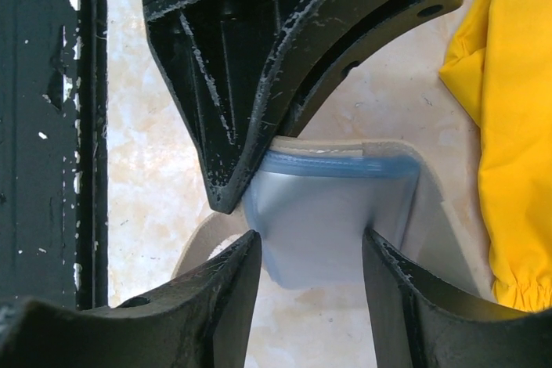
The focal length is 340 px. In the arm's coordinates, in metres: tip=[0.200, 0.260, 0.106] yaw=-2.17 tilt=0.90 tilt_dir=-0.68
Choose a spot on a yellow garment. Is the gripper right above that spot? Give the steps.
Yellow garment: pixel (547, 70)
Spot straight below the gripper: (311, 237)
Error right in the image ≈ 0.153 m
Error up in the image ≈ 0.099 m
Image right, in the arm's axes = (cos(yaw), sin(yaw)) = (cos(-2.17), sin(-2.17)) = (-0.564, -0.826)
Image up, in the arm's axes = (-sin(yaw), cos(yaw)) = (0.826, -0.564)
Move = error right × image right + error up × image up = 0.153 × (-0.564, -0.826) + 0.099 × (0.826, -0.564) = (-0.005, -0.182) m
New position = tip + move = (0.200, 0.260) + (-0.005, -0.182) = (0.195, 0.078) m
Distance to move = √((-0.005)² + (-0.182)²) = 0.182 m
Lined up (within 0.02 m)? 0.182 ≥ 0.02, so no
